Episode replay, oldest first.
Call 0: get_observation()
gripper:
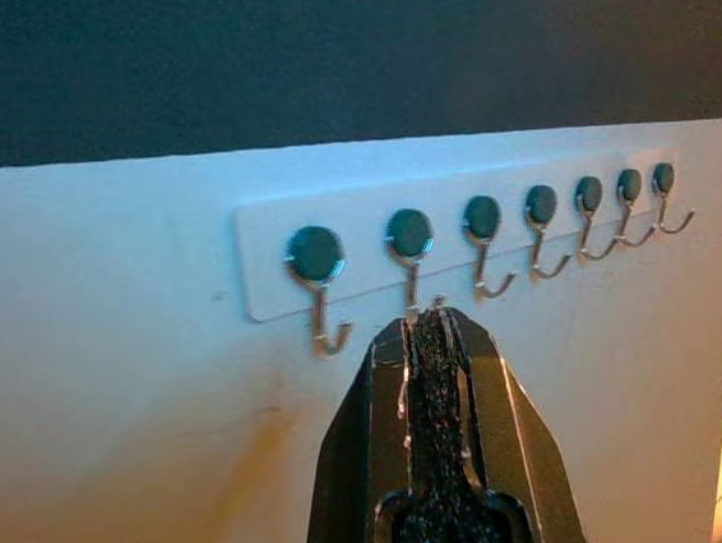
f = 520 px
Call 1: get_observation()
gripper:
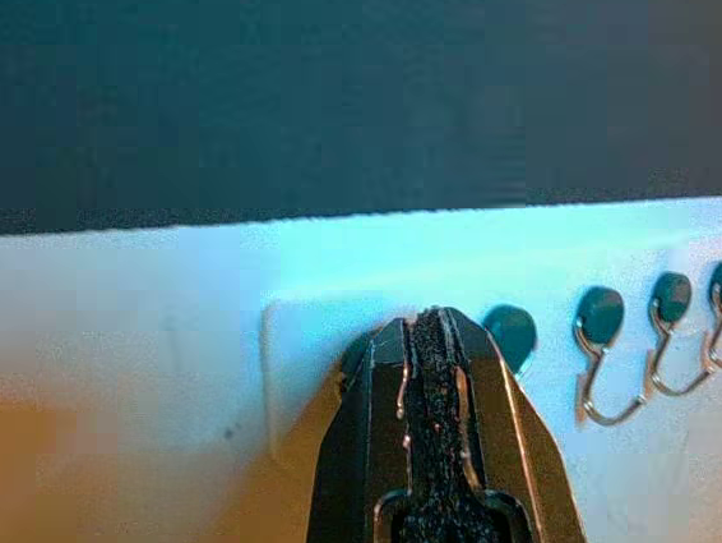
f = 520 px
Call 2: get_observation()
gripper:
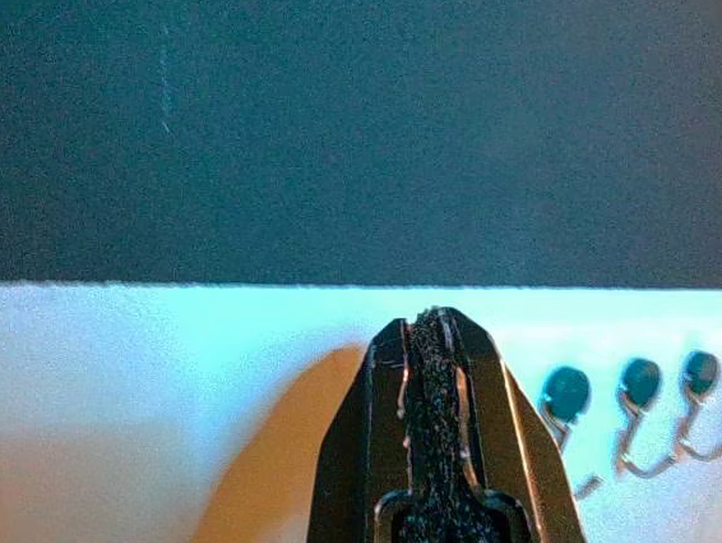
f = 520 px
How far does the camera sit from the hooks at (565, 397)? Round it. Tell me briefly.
16 cm from the camera.
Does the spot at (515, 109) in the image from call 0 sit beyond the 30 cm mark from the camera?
no
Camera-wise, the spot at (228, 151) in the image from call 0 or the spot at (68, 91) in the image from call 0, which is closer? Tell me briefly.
Closer: the spot at (68, 91) in the image from call 0
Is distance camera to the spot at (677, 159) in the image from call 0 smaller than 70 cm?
yes
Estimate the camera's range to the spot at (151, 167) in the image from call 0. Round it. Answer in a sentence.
It's roughly 13 cm from the lens.
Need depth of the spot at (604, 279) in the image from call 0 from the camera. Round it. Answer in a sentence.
The camera is 26 cm from the spot at (604, 279) in the image from call 0.
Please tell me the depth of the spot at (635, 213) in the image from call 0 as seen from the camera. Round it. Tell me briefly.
Estimated at 27 cm.
